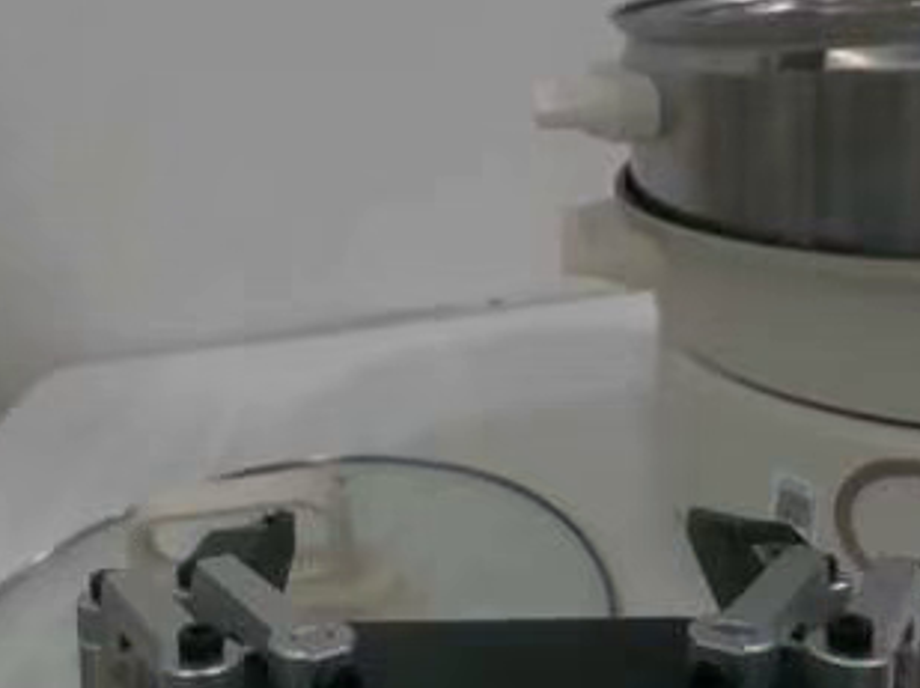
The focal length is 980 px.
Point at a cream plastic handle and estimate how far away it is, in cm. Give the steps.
Position in the image: (608, 251)
Edges: (606, 279), (620, 209)
Size in pixels = √((620 - 606)² + (279 - 209)²) = 71 px
True size ≈ 3.1 cm
Distance from the camera = focal length × true size / size in pixels = 980 × 3.1 / 71 = 42.8 cm
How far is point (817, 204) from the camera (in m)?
0.306
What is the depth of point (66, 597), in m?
0.445
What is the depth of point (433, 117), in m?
0.688
